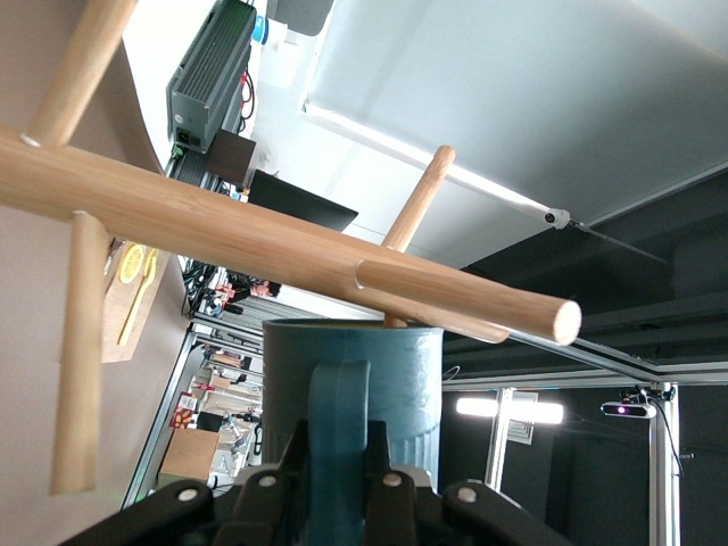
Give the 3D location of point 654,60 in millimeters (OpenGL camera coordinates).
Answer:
(1471, 1116, -2243)

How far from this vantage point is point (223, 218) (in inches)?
5.58

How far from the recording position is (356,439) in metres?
0.13

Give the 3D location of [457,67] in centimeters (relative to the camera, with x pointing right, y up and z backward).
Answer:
(49.9, 116.8, -243.2)

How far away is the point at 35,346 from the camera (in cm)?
45.7

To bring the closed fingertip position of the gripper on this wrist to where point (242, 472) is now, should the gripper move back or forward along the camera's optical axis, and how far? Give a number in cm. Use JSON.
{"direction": "back", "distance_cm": 4.0}

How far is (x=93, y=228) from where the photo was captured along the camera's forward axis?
0.13 m

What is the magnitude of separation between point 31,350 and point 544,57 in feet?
8.42

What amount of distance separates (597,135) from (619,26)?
79.6 cm

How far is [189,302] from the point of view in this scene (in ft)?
5.32

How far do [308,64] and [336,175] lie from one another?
4.079 feet

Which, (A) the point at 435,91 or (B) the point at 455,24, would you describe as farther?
(A) the point at 435,91

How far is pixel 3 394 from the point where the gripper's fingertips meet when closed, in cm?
43.1

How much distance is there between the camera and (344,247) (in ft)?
0.51

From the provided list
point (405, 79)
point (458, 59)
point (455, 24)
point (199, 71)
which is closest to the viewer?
point (199, 71)

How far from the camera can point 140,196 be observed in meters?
0.13

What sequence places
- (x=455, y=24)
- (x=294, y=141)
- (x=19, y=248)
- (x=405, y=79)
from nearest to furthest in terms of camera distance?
(x=19, y=248), (x=455, y=24), (x=405, y=79), (x=294, y=141)

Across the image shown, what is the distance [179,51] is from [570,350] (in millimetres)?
925

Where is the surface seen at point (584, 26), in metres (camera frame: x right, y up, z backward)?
(1.046, 1.217, -2.113)

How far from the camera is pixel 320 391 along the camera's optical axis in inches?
5.30

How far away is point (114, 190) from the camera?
0.13 meters

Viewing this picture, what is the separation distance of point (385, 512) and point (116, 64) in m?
0.49

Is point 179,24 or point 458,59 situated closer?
point 179,24

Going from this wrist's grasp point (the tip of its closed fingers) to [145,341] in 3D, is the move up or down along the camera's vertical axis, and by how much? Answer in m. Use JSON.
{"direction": "down", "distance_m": 0.088}

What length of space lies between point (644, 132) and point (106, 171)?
325.4cm

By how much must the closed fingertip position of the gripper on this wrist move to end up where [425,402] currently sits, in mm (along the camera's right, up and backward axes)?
(32, 15, -2)
